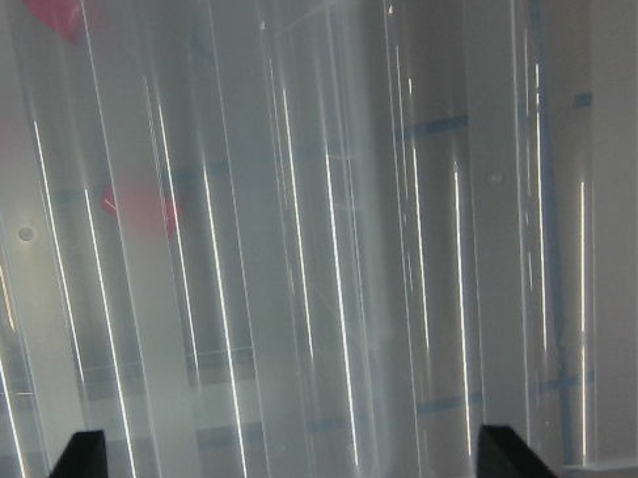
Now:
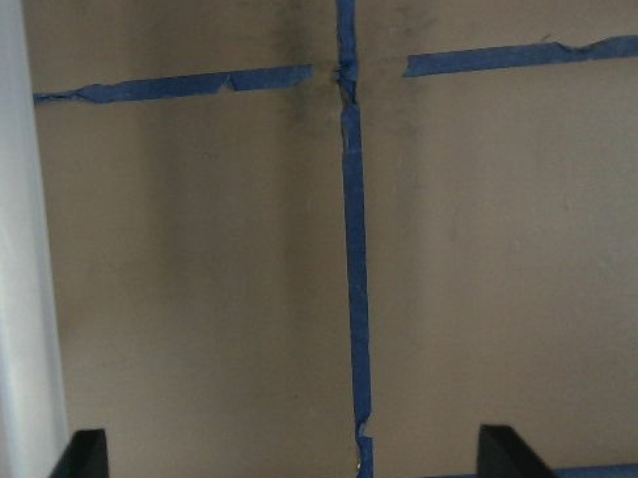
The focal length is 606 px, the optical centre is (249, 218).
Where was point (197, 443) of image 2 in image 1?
[448, 362]
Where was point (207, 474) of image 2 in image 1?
[455, 384]
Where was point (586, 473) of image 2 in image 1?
out of view
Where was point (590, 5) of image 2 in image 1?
out of view
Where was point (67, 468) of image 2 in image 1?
on the gripper
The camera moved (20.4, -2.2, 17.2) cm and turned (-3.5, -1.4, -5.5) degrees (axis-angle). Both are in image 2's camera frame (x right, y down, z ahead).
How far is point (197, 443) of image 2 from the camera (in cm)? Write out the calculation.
In image 1: (448, 362)
Lens distortion: small
With the camera's turn undone = (448, 362) rotated by (3.5, 1.4, 5.5) degrees = (449, 343)
Disparity in x = 449 - 197 = 252 px
Pixels from centre = 449 - 249 = 200 px
Depth = (focal length * move right - pixels from centre * move ahead) / disparity = (606 * 20.4 - 200 * 17.2) / 252 = (12362.4 - 3440) / 252 = 8922.4 / 252 = 35.4 cm
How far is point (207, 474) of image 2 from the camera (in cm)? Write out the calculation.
In image 1: (455, 384)
Lens distortion: small
With the camera's turn undone = (455, 384) rotated by (3.5, 1.4, 5.5) degrees = (453, 365)
Disparity in x = 453 - 207 = 246 px
Pixels from centre = 453 - 249 = 204 px
Depth = (focal length * move right - pixels from centre * move ahead) / disparity = (606 * 20.4 - 204 * 17.2) / 246 = (12362.4 - 3508.8) / 246 = 8853.6 / 246 = 36.0 cm
